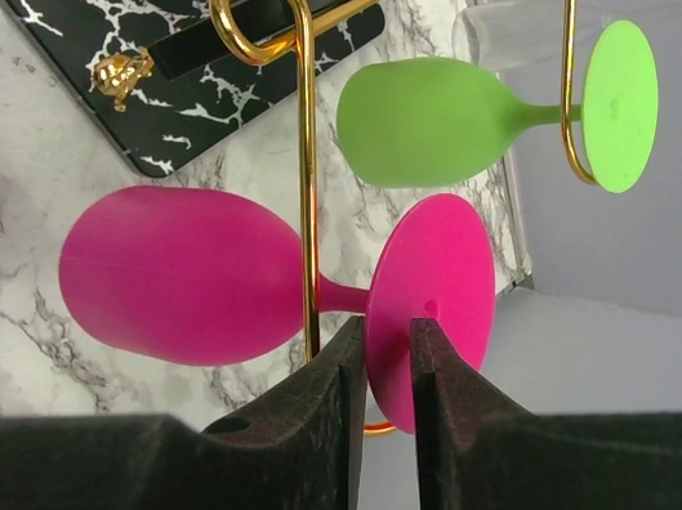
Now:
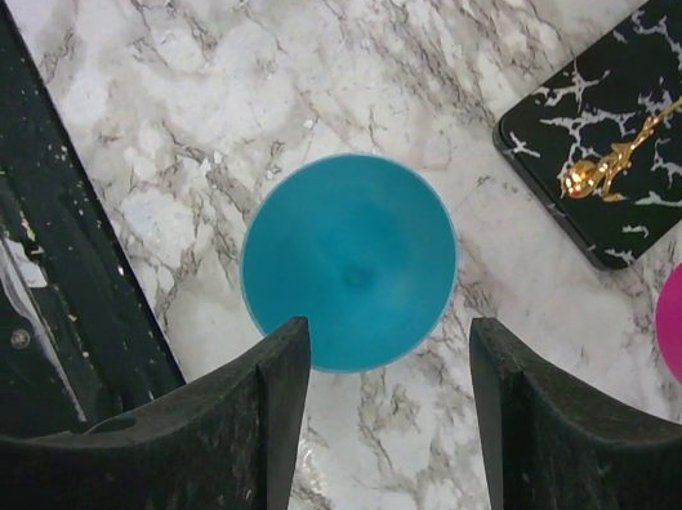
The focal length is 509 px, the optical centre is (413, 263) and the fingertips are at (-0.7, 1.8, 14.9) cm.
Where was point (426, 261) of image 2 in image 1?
out of view
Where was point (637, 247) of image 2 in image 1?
[178, 158]
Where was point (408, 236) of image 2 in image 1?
out of view
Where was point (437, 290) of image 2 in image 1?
out of view
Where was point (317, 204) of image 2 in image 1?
out of view
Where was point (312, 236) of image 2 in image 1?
out of view
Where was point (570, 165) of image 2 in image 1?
[104, 56]
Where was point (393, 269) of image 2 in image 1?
out of view
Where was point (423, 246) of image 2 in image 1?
out of view
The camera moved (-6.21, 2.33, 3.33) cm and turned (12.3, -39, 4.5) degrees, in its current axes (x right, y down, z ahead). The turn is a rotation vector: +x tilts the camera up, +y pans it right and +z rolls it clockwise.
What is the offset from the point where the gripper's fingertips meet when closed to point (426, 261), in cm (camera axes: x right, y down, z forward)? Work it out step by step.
Match in image 1: out of view, so can't triangulate
Depth by eye: about 21.2 cm
Right of the camera = (x - centre x) * depth / focal length = (426 - 413) * 21.2 / 509 = 0.5 cm
Down from the camera = (y - centre y) * depth / focal length = (261 - 263) * 21.2 / 509 = -0.1 cm
Offset = (right, down, depth) - fingertips = (0.5, -0.1, 21.2) - (-0.7, 1.8, 14.9) = (1.2, -1.9, 6.3) cm
If I closed now, would that point be between the fingertips? no
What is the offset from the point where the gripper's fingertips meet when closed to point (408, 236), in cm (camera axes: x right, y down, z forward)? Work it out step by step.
Match in image 1: out of view, so can't triangulate
Depth by eye: about 21.7 cm
Right of the camera = (x - centre x) * depth / focal length = (408 - 413) * 21.7 / 509 = -0.2 cm
Down from the camera = (y - centre y) * depth / focal length = (236 - 263) * 21.7 / 509 = -1.2 cm
Offset = (right, down, depth) - fingertips = (-0.2, -1.2, 21.7) - (-0.7, 1.8, 14.9) = (0.5, -3.0, 6.8) cm
If I closed now, would that point be between the fingertips? no
